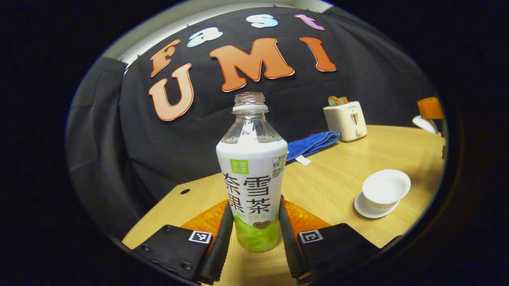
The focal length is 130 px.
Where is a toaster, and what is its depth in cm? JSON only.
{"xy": [346, 120], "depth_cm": 37.9}
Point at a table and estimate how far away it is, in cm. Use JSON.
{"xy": [334, 179], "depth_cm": 24.5}
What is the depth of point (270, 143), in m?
0.09
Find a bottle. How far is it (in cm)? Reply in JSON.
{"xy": [252, 174], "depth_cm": 8.6}
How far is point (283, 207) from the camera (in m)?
0.12
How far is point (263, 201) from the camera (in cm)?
9.4
